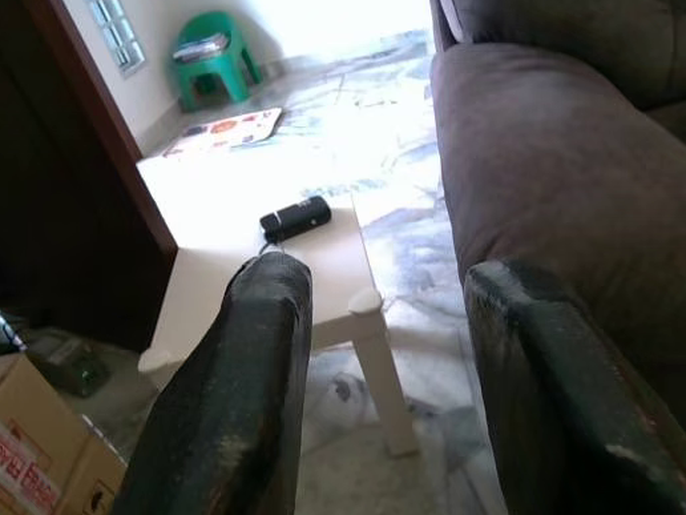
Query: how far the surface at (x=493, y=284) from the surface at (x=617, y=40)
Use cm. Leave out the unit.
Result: 90.3
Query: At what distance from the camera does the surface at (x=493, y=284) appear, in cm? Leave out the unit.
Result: 8.8
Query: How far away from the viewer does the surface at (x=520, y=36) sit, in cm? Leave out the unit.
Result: 84.3
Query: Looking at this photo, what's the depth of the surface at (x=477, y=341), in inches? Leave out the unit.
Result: 3.8
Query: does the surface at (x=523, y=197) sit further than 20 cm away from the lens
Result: Yes.
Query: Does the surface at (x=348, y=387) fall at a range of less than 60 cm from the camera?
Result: No.
